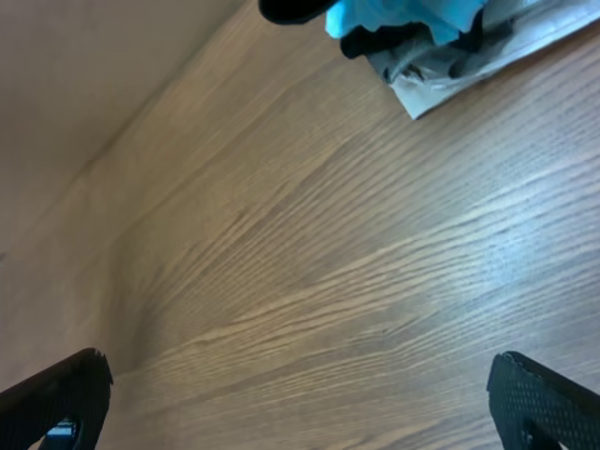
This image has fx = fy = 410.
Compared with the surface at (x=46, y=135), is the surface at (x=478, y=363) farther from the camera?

no

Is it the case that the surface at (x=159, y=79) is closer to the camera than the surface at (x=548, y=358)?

no

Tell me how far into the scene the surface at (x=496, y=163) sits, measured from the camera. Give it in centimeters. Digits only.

34.9

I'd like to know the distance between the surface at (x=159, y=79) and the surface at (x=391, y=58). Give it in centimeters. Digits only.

41.7

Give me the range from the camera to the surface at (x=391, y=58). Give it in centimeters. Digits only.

33.3

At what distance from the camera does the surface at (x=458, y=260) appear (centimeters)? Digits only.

36.4

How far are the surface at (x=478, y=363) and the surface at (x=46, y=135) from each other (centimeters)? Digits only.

68.1

